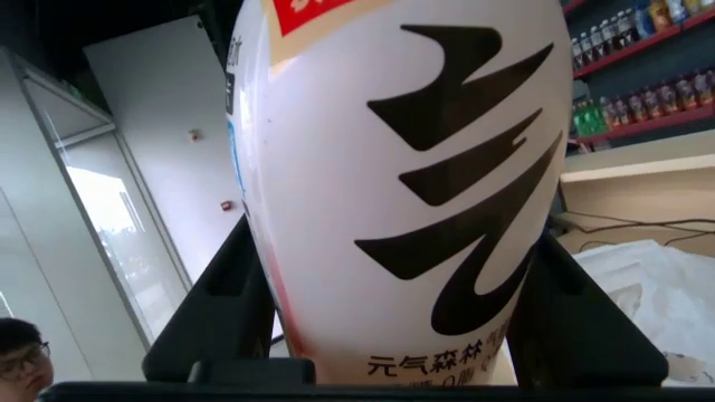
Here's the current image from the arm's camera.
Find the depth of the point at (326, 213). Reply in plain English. The depth is 0.062 m.
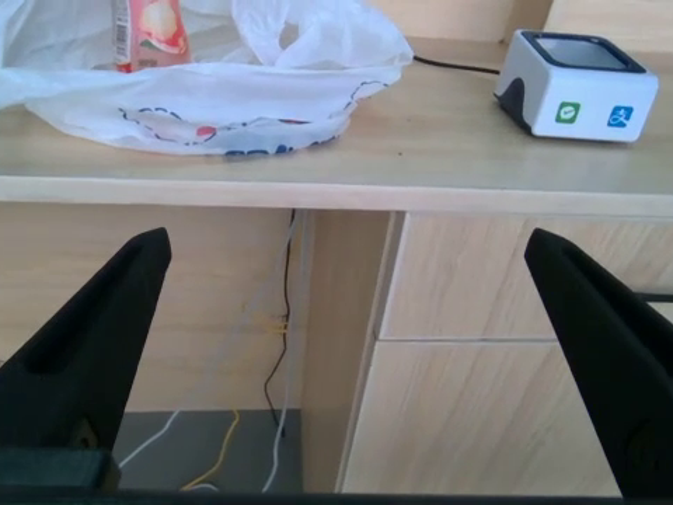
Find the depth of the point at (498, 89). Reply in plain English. The depth is 0.461 m.
